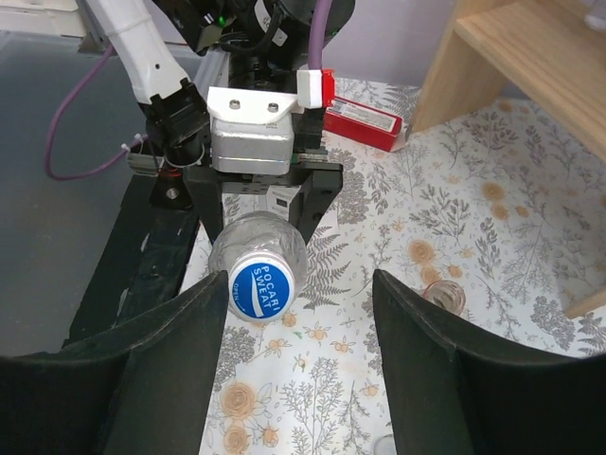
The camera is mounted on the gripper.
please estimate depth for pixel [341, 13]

Approximately 22.0 cm.

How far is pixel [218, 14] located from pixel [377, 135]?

Straight line: 41.4 cm.

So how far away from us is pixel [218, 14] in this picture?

Looks like 26.4 cm.

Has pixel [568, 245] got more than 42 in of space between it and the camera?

Nope

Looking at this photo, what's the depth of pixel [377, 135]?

63.4 cm from the camera.

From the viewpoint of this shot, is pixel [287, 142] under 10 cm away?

Nope

